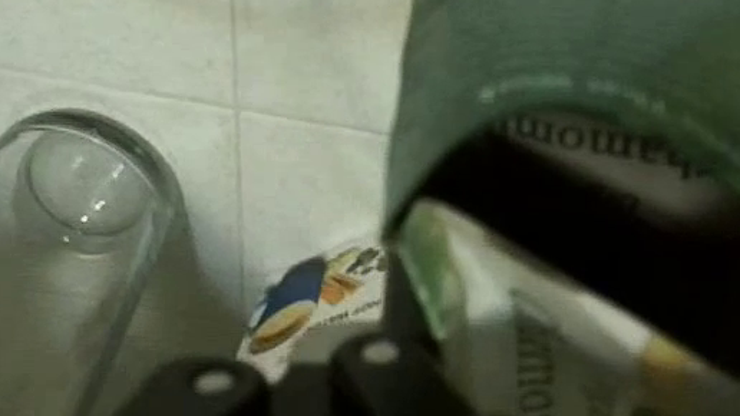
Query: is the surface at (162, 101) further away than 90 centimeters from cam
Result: nope
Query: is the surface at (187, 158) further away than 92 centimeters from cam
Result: nope
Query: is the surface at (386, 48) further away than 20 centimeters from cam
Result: yep
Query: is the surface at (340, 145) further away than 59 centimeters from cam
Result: nope
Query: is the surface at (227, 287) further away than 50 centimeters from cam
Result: nope
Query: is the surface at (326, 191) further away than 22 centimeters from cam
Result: yep
